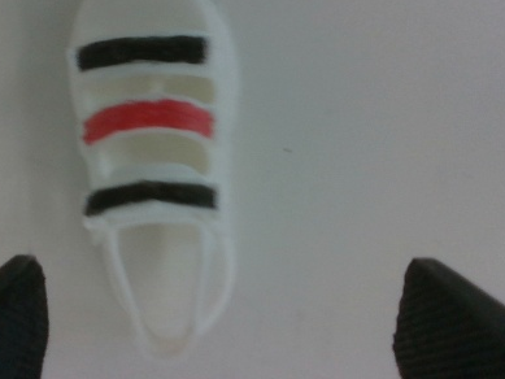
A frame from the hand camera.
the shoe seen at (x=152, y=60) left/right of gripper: Left.
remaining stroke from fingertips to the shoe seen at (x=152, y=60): 9.3 cm.
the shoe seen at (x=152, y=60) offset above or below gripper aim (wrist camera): Up by 2.9 cm.
